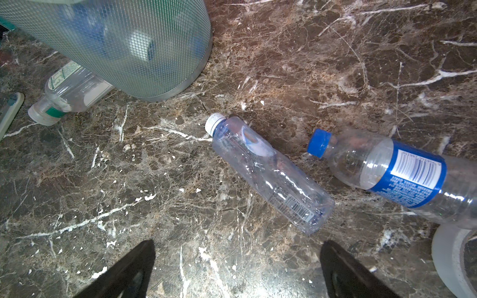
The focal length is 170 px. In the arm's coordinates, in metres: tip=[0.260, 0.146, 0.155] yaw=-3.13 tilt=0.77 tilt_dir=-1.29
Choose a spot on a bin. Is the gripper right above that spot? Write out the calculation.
Bin: at (123, 51)
Spot straight below the gripper: (261, 223)
Offset right in the picture: about -0.146 m
Offset up in the picture: about 0.192 m
Picture right, in the arm's axes = (cos(yaw), sin(yaw)) = (cos(-3.13), sin(-3.13)) = (-1.000, -0.012)
Picture up, in the arm's axes = (-sin(yaw), cos(yaw)) = (0.012, -1.000)
Move = offset right * picture right + offset up * picture up = -0.146 * (-1.000, -0.012) + 0.192 * (0.012, -1.000) = (0.148, -0.190) m
New position = tip + move = (0.260, 0.146) + (0.148, -0.190) = (0.408, -0.044) m
Distance to move = sqrt(0.148^2 + (-0.190)^2) = 0.241 m
Lined up (within 0.02 m)? 0.241 >= 0.02, so no
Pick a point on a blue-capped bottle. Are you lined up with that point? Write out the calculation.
Blue-capped bottle: at (386, 170)
Spot straight below the gripper: (261, 223)
Offset right in the picture: about 0.128 m
Offset up in the picture: about 0.052 m
Picture right, in the arm's axes = (cos(yaw), sin(yaw)) = (cos(-3.13), sin(-3.13)) = (-1.000, -0.012)
Picture up, in the arm's axes = (-sin(yaw), cos(yaw)) = (0.012, -1.000)
Move = offset right * picture right + offset up * picture up = 0.128 * (-1.000, -0.012) + 0.052 * (0.012, -1.000) = (-0.127, -0.054) m
New position = tip + move = (0.260, 0.146) + (-0.127, -0.054) = (0.133, 0.092) m
Distance to move = sqrt((-0.127)^2 + (-0.054)^2) = 0.138 m
Lined up (within 0.02 m)? 0.138 >= 0.02, so no
